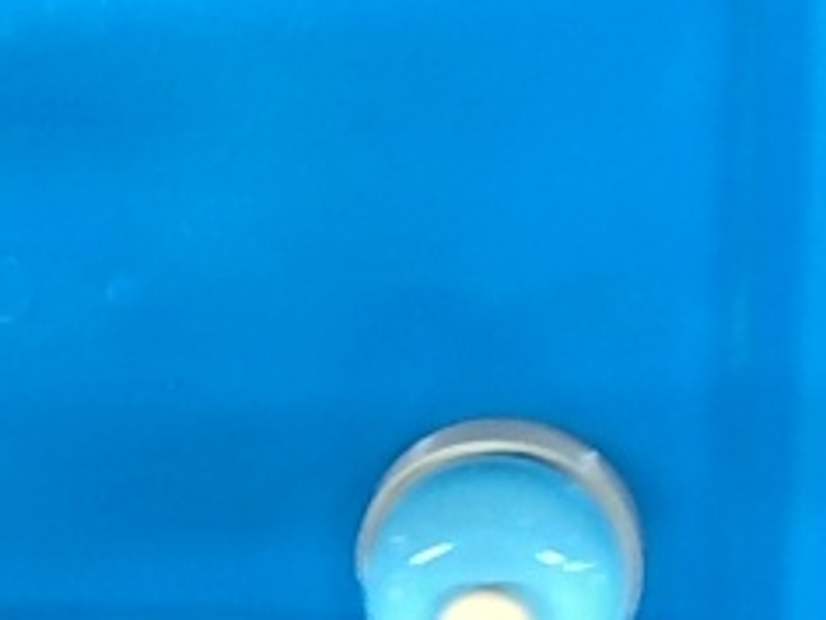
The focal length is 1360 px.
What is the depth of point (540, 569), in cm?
28.7
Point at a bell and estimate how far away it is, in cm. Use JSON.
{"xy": [502, 572], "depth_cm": 28.5}
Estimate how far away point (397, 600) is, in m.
0.290
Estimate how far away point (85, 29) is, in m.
0.301
